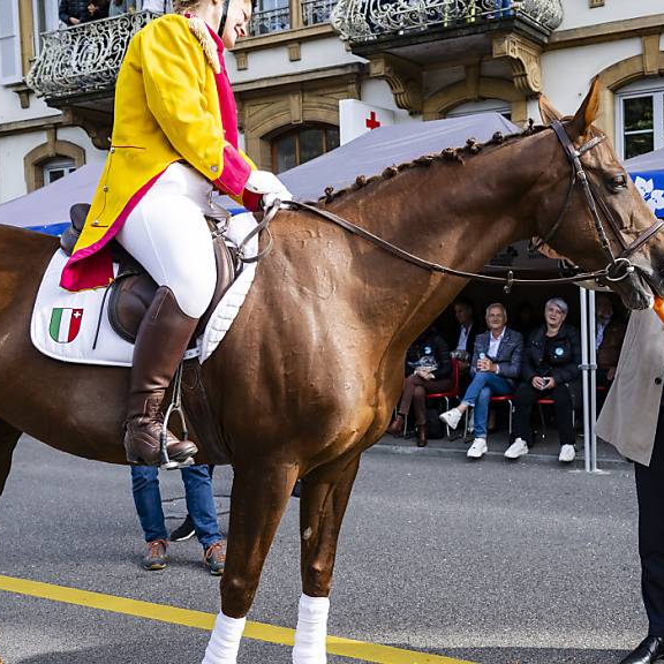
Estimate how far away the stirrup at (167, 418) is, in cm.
313.3
